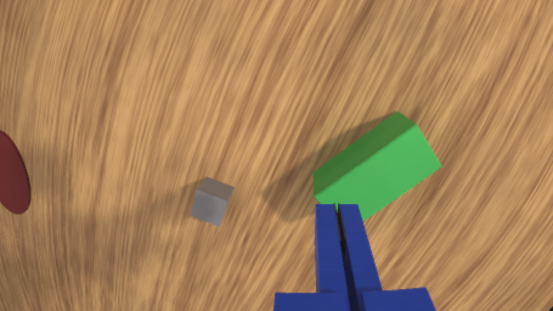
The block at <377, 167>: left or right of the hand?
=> right
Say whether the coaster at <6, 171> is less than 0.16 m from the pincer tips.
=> no
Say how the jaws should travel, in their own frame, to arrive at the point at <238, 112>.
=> left 0.058 m; up 0.020 m; forward 0.104 m
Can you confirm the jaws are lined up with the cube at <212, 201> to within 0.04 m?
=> no
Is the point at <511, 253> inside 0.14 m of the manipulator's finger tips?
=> no
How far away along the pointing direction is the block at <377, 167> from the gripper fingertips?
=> 0.060 m
